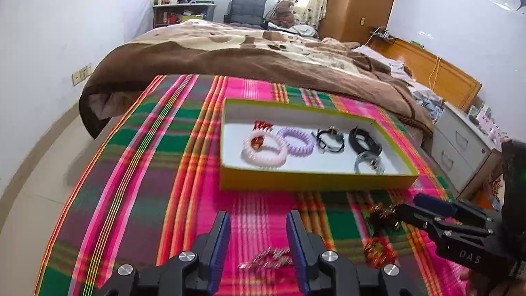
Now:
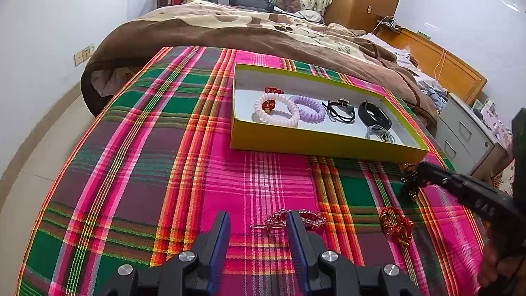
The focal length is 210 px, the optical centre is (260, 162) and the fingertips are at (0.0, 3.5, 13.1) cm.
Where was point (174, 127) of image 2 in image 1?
[167, 167]
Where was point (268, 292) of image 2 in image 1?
out of view
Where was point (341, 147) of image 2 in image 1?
[329, 182]
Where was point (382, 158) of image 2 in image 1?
[371, 187]
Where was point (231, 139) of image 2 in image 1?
[220, 180]
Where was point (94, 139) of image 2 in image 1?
[92, 179]
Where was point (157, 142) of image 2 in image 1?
[152, 184]
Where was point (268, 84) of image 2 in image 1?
[257, 117]
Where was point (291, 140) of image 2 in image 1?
[278, 178]
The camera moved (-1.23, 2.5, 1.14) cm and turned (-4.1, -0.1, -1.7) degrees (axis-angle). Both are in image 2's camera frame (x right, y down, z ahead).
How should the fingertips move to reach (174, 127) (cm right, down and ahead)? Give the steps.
Same point in image 1: (167, 167)
Lens distortion: too large to triangulate
Estimated depth ~ 20.6 cm
Right of the camera ~ -9.1 cm
Down from the camera ~ -3.7 cm
Offset = (right, down, depth) - fingertips = (-9.1, -3.7, 20.6) - (0.0, 3.5, 13.1) = (-9.1, -7.2, 7.5) cm
Would closing now pinch that exact spot? no
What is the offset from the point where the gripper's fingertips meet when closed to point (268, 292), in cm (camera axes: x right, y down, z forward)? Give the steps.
Same point in image 1: out of view, so can't triangulate
Estimated depth ~ 11.8 cm
Right of the camera ~ 0.5 cm
Down from the camera ~ 8.5 cm
Offset = (right, down, depth) - fingertips = (0.5, 8.5, 11.8) - (0.0, 3.5, 13.1) = (0.5, 5.0, -1.3) cm
Would closing now pinch that exact spot? no
